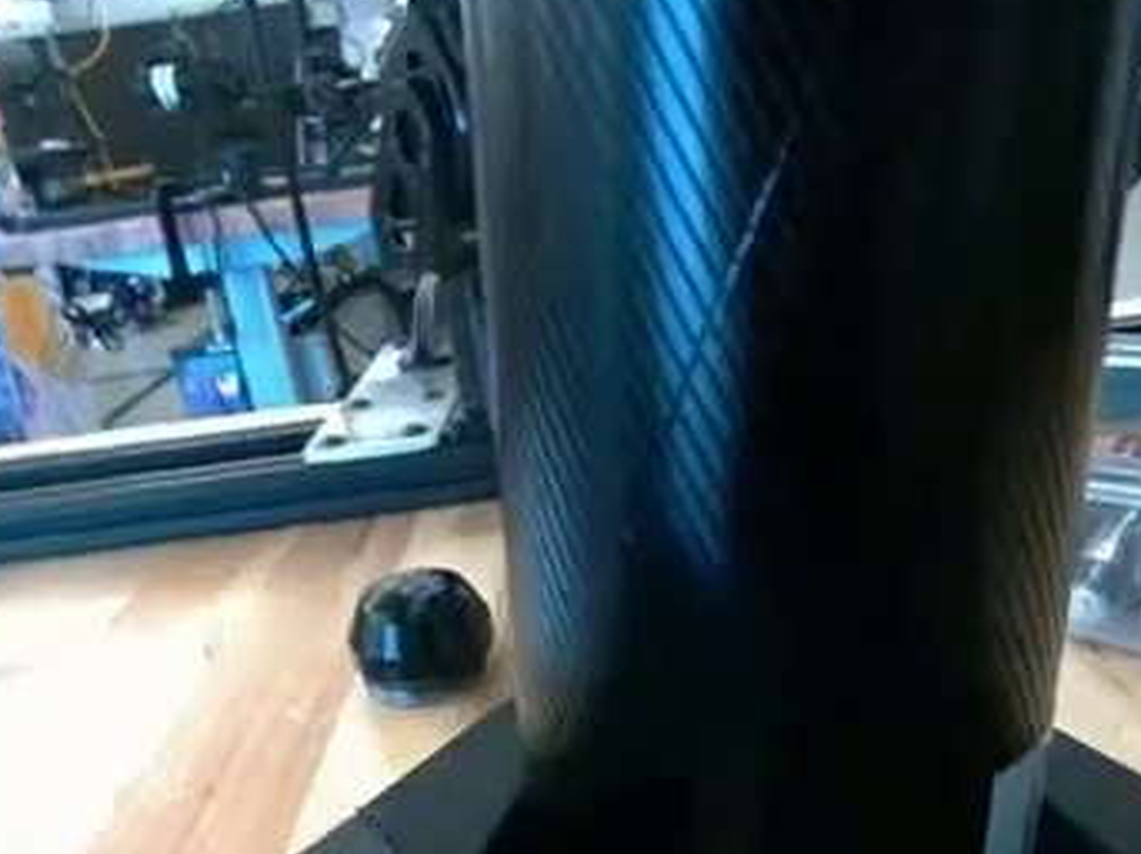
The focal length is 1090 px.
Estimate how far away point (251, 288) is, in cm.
193.2
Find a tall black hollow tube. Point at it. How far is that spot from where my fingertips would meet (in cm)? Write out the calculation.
Where the fingertips would meet: at (754, 722), depth: about 11.0 cm
Tall black hollow tube: at (805, 111), depth: about 5.1 cm
Ahead = object depth - fingertip depth = 5.1 - 11.0 = -5.9 cm
Right of the fingertips: about -0.3 cm
Down from the fingertips: about -3.9 cm
Total distance = sqrt(ahead^2 + right^2 + down^2) = sqrt((-5.9)^2 + (-0.3)^2 + (-3.9)^2) = 7.1 cm
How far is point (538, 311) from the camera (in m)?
0.06
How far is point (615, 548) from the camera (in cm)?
6.3
